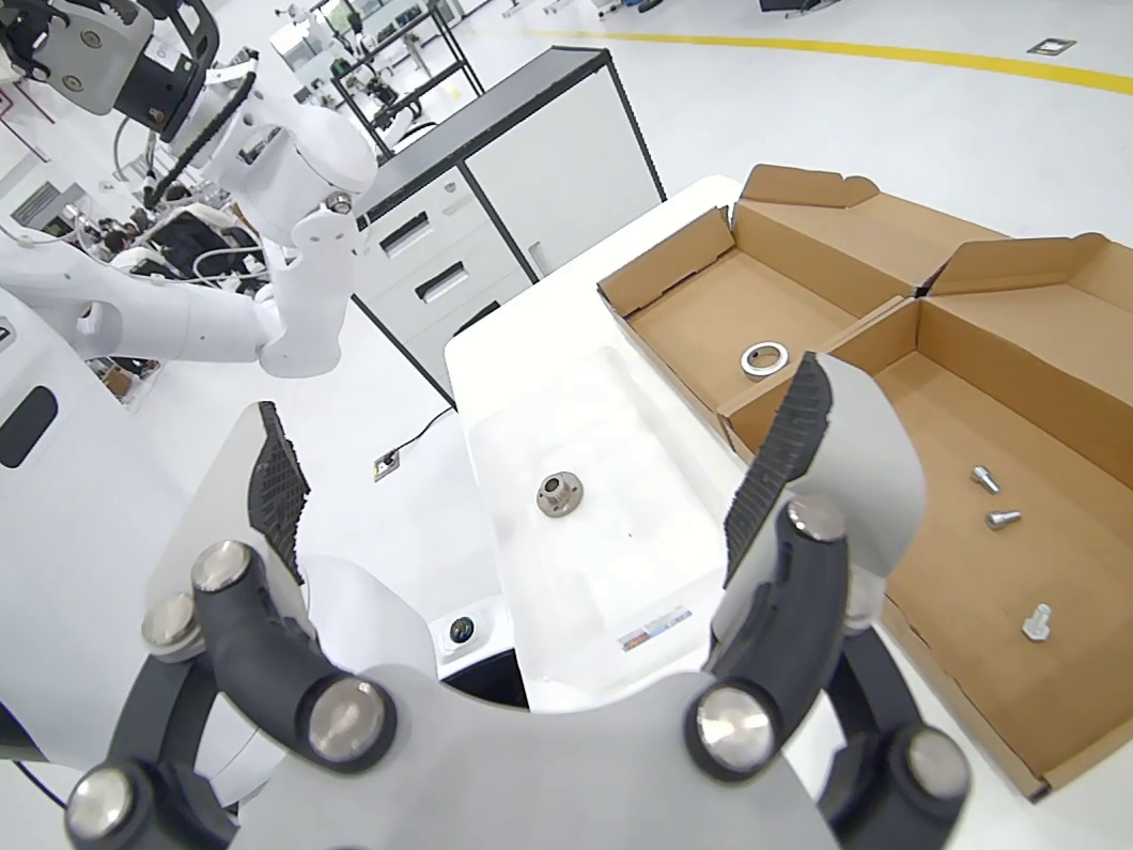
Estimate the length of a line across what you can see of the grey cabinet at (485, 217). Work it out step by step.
Actual span ≈ 68.9 cm
Edges: (373, 321), (625, 89)
Apparent span = √((625 - 373)² + (321 - 89)²) = 343 px
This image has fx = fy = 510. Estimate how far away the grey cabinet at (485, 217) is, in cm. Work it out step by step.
Depth = focal length × actual span / apparent span = 510 × 68.9 / 343 = 102.4 cm
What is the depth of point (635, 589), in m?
0.480
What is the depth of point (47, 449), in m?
0.326
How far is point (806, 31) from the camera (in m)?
2.929
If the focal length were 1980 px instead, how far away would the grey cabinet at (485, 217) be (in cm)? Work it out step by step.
Depth = focal length × actual span / apparent span = 1980 × 68.9 / 343 = 397.7 cm
